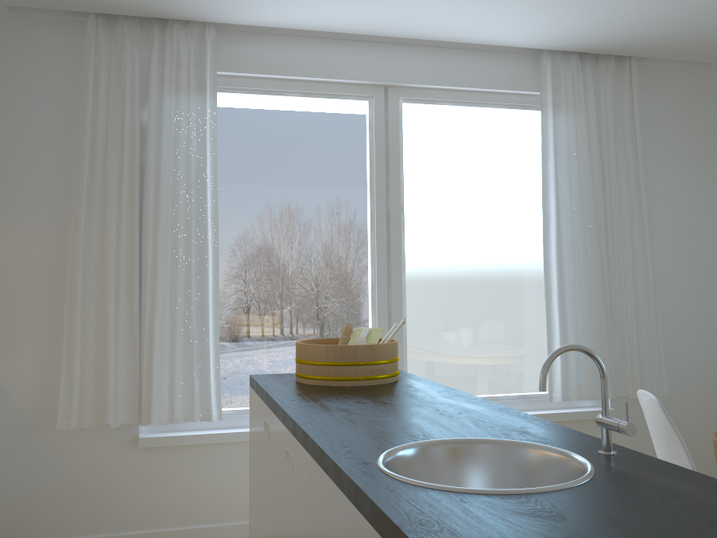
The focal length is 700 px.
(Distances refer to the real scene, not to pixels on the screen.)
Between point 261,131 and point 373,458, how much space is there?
2823 mm

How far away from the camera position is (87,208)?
352 cm

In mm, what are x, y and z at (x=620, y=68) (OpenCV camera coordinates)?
(1659, -1266, 4406)

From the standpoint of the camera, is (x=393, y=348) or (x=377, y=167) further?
(x=377, y=167)

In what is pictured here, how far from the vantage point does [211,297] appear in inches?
145

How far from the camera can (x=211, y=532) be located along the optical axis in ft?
12.1

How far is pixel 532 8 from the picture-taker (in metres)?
3.55

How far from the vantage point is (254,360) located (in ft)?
12.7

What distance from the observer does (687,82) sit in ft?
15.0

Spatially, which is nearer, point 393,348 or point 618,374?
point 393,348

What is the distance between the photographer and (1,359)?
3.46 metres

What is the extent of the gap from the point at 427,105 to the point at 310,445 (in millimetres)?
2970

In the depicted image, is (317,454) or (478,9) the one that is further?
(478,9)

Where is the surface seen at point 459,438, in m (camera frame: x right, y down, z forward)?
(0.22, 0.37, 1.58)

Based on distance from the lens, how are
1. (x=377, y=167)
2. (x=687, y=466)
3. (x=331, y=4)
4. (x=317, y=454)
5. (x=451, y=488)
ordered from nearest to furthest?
(x=451, y=488)
(x=317, y=454)
(x=687, y=466)
(x=331, y=4)
(x=377, y=167)

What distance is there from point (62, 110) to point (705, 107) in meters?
3.96

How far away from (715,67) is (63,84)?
4036mm

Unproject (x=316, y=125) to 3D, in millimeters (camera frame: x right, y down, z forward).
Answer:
(-241, -826, 4003)

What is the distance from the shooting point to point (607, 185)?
4297mm

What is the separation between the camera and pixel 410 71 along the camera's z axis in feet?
13.3

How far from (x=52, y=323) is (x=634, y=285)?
10.8ft

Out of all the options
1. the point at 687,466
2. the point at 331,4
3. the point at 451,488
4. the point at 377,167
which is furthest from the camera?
the point at 377,167

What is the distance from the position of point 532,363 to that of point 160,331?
86.5 inches
